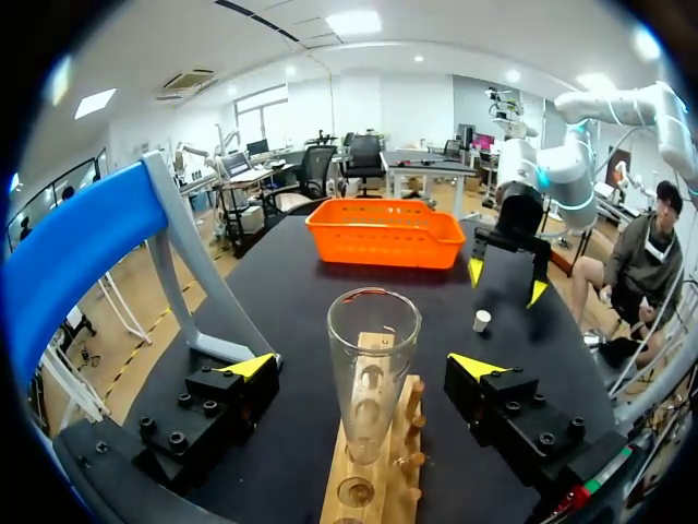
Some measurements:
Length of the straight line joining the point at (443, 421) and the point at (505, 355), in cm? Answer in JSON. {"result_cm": 13.1}
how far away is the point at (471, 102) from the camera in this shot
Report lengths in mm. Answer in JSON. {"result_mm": 3608}
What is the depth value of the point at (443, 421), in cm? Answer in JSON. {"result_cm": 19.6}
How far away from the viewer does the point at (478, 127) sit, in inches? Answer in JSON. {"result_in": 154.1}
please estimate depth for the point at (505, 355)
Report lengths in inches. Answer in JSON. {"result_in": 10.0}
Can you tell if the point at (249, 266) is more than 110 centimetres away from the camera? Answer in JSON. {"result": false}
